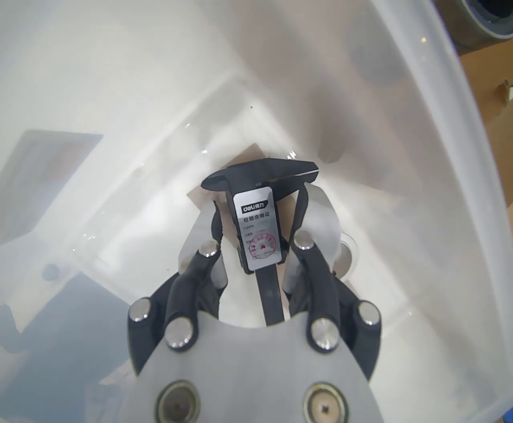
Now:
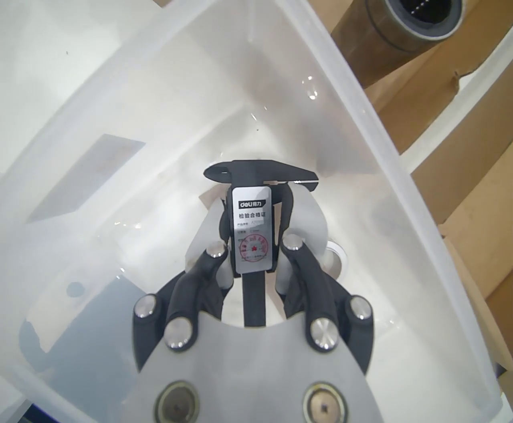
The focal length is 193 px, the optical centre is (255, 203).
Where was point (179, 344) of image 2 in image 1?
on the gripper
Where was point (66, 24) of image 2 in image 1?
out of view
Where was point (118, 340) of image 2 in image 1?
[89, 346]
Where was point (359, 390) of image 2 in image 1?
on the gripper
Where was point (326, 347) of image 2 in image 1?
on the gripper
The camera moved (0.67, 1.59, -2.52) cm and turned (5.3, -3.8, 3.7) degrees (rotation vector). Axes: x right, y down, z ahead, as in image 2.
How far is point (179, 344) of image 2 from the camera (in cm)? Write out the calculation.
Match in image 1: it moves with the camera, so can't triangulate
Depth by eye ≈ 5.3 cm
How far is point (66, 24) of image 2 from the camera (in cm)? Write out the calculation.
Match in image 1: out of view, so can't triangulate
Depth by eye ≈ 12.6 cm
